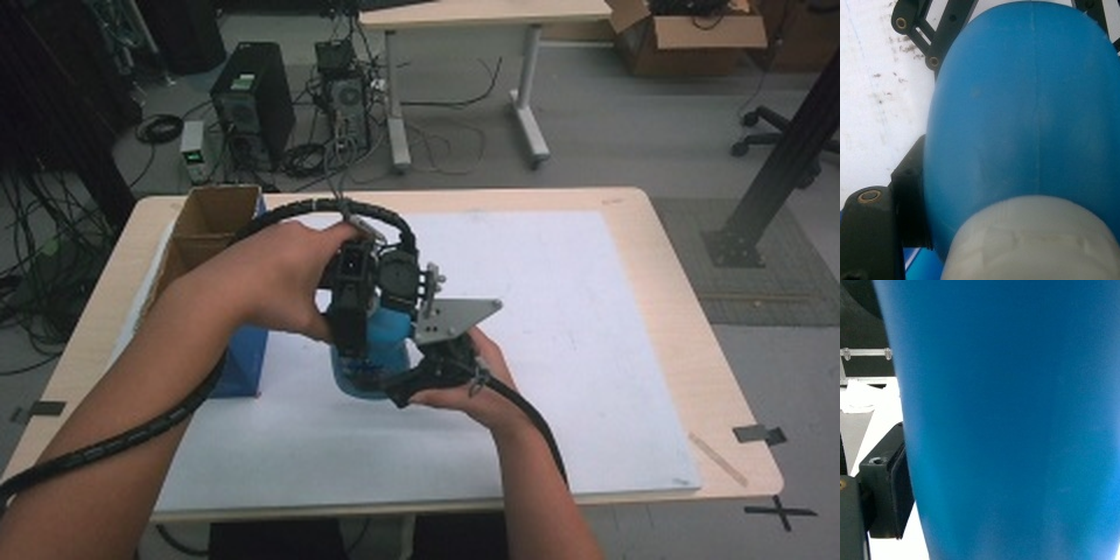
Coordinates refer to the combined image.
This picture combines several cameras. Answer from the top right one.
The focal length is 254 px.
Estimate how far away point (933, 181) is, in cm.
7.3
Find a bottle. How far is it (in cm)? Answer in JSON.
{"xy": [1034, 117], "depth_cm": 6.6}
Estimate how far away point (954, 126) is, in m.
0.071
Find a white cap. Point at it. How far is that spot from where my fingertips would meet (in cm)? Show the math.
Where the fingertips would meet: pixel (1011, 157), depth ≈ 11.4 cm
White cap: pixel (1034, 247), depth ≈ 4.9 cm
Ahead = object depth - fingertip depth = 4.9 - 11.4 = -6.5 cm
Right of the fingertips ≈ -0.1 cm
Down from the fingertips ≈ 1.3 cm
Total distance = sqrt(ahead^2 + right^2 + down^2) = sqrt((-6.5)^2 + (-0.1)^2 + 1.3^2) = 6.6 cm
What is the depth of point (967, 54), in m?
0.074
